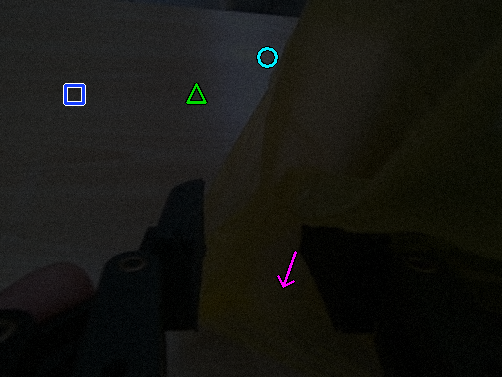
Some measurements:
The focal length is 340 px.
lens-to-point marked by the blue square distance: 9 inches.
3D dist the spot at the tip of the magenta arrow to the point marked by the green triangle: 6 inches.
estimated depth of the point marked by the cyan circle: 12 inches.
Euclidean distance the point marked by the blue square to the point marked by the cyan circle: 6 inches.
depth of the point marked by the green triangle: 10 inches.
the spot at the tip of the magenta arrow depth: 6 inches.
